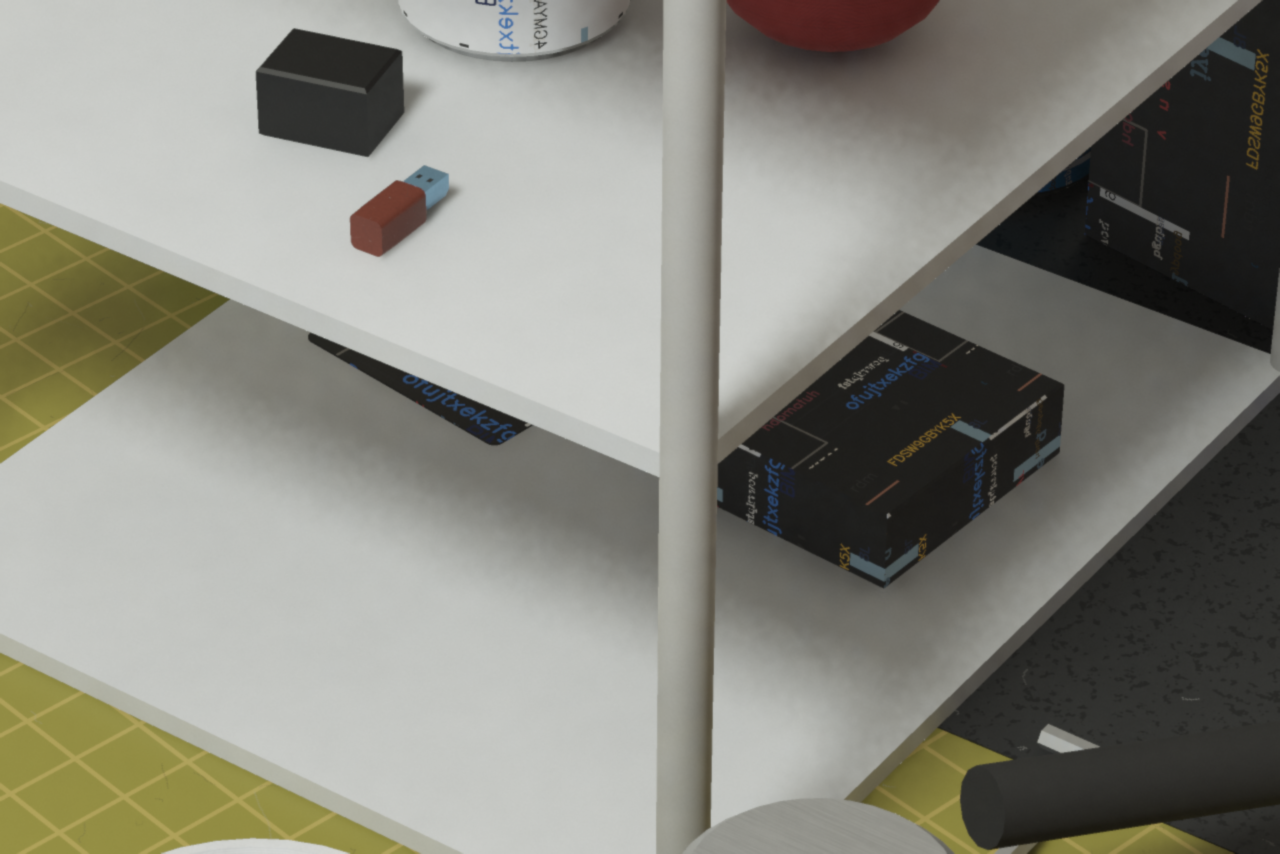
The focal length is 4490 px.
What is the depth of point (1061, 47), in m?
1.261
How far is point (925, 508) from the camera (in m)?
1.322
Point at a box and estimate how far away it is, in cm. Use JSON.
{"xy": [894, 449], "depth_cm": 133.3}
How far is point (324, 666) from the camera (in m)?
1.291
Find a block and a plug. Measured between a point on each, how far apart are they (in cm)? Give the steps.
Block: at (330, 92), depth ≈ 120.3 cm
Plug: at (397, 211), depth ≈ 117.0 cm
Offset in the image plane ≈ 3.9 cm
Depth offset = 120.3 - 117.0 = 3.3 cm
Total distance = √(offset in the image plane² + depth offset²) = √(3.9² + 3.3²) = 5.1 cm
